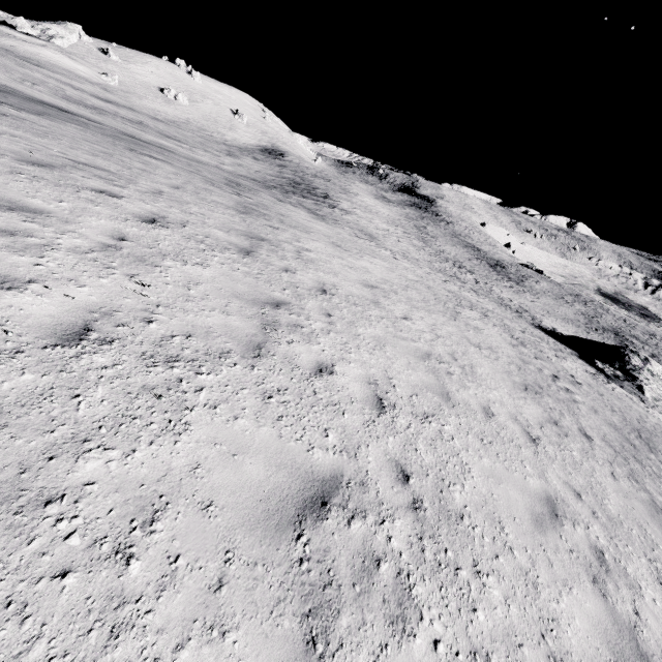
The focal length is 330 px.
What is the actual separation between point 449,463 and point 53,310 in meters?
5.54

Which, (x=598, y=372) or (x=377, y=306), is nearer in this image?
(x=377, y=306)

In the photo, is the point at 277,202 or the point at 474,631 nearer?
the point at 474,631

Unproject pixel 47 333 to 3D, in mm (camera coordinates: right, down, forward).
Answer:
(-2962, 27, 3453)

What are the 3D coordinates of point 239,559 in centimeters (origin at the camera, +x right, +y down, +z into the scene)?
(-71, 178, 258)

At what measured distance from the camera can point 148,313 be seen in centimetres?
451

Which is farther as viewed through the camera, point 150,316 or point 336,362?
point 336,362

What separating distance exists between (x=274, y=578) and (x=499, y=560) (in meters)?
2.80

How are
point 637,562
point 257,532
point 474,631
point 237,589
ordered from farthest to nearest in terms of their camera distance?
point 637,562 → point 474,631 → point 257,532 → point 237,589

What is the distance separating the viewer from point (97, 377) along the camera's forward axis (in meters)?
3.31

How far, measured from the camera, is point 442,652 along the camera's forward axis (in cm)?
272

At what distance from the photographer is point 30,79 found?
3111 centimetres

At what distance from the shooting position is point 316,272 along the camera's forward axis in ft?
32.4

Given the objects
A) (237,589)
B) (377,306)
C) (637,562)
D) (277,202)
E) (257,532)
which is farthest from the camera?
(277,202)

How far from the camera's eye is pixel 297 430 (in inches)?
159

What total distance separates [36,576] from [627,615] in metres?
6.16

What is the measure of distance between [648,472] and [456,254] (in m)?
56.2

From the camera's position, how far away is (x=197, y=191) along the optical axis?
11.2 meters

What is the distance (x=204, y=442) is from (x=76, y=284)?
9.25 ft

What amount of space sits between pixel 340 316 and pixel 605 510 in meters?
6.31

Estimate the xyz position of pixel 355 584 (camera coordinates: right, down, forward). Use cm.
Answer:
(21, 217, 283)

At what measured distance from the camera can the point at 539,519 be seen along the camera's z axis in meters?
4.87

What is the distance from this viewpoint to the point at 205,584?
234 centimetres
